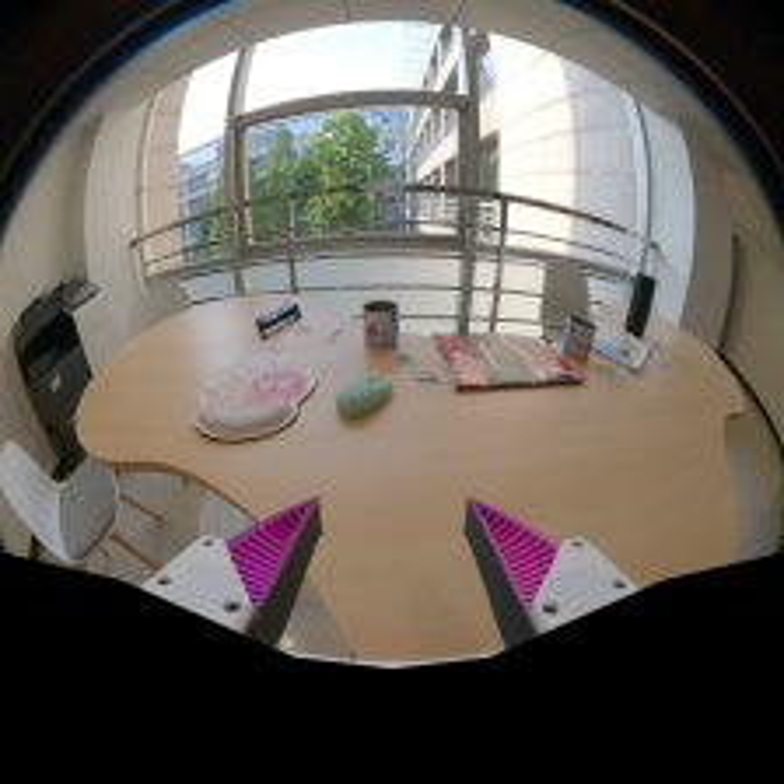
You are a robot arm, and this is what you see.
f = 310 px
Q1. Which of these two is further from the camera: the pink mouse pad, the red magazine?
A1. red magazine

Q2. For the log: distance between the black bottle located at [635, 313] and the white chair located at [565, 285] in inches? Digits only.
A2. 30.2

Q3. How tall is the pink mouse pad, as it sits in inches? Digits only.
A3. 0.9

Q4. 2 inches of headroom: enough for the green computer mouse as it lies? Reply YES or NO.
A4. YES

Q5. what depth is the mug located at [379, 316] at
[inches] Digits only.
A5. 22.4

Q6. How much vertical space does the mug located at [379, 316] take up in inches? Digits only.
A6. 3.3

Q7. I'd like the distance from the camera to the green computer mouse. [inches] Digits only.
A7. 17.7

